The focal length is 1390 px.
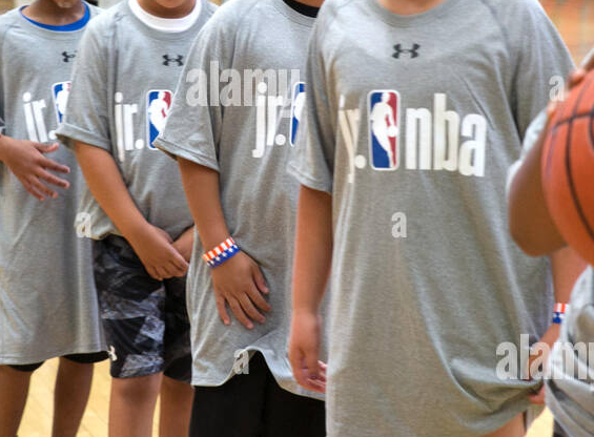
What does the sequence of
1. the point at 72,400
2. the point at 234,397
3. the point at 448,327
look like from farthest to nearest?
the point at 72,400 → the point at 234,397 → the point at 448,327

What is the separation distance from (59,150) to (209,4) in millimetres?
550

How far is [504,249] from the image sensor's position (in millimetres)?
2335

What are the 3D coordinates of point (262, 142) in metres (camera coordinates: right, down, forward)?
(-0.07, -0.16, 2.88)

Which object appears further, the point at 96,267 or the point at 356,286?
the point at 96,267

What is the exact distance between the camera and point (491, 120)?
2343mm

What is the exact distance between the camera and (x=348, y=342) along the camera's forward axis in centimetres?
236

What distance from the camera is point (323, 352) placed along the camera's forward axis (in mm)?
2652

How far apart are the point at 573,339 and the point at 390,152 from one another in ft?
1.57

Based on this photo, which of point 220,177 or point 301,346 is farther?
point 220,177

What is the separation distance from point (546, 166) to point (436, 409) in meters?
0.63

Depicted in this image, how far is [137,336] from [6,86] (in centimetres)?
89

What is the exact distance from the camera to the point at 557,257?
7.86 ft

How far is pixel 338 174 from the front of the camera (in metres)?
2.42

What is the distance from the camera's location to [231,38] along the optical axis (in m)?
2.89

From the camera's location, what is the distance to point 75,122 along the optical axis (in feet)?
10.6

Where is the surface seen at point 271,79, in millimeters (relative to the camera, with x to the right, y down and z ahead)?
(-52, -289, 2865)

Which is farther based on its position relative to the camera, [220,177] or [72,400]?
[72,400]

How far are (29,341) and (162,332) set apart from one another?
18.9 inches

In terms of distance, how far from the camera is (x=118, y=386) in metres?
3.25

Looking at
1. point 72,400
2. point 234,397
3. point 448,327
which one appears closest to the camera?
point 448,327

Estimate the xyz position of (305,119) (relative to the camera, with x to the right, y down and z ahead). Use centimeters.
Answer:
(1, -18, 248)

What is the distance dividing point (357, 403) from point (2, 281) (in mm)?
1534
